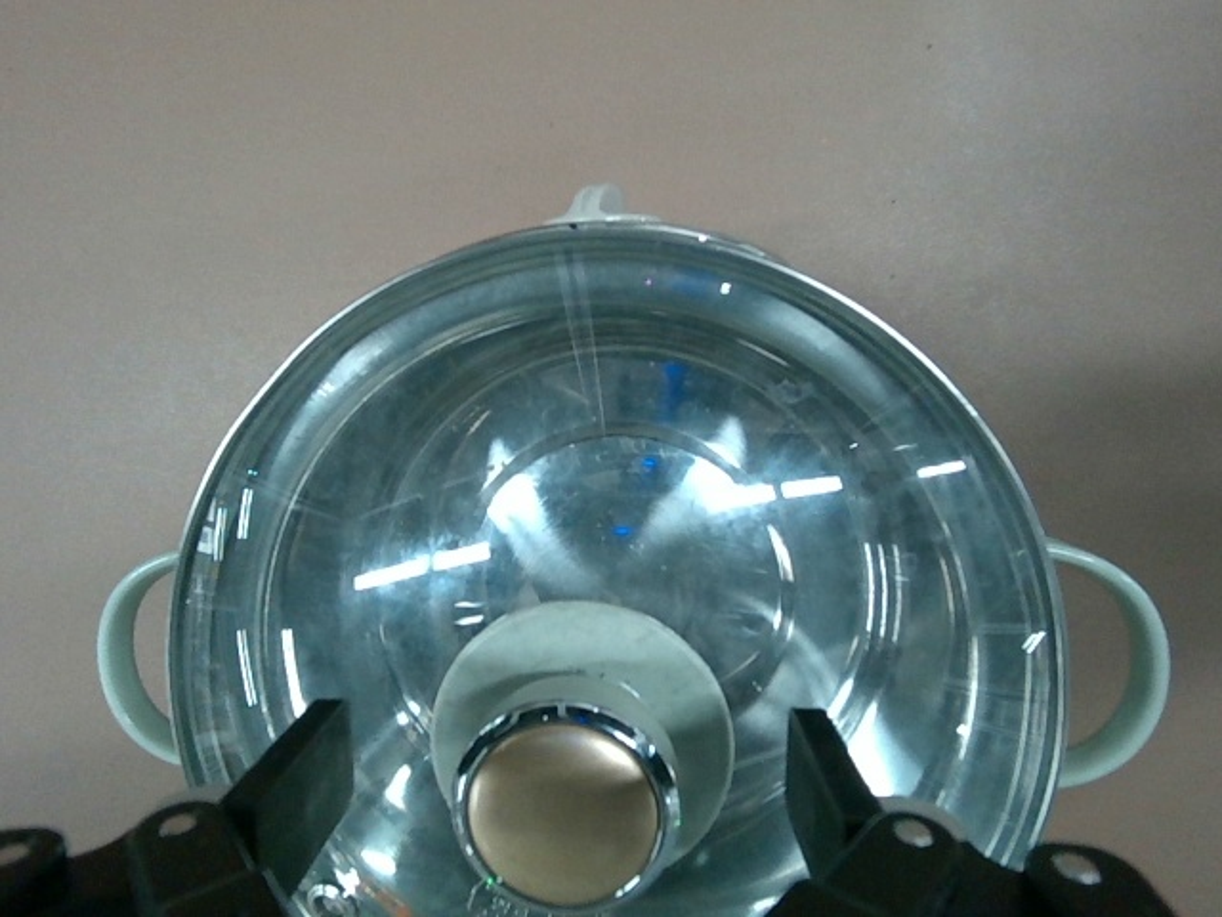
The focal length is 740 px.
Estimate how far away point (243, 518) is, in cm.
20.6
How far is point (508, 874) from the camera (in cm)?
14.3
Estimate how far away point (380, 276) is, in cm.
32.6
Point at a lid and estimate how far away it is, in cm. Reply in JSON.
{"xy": [638, 419], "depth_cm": 24.3}
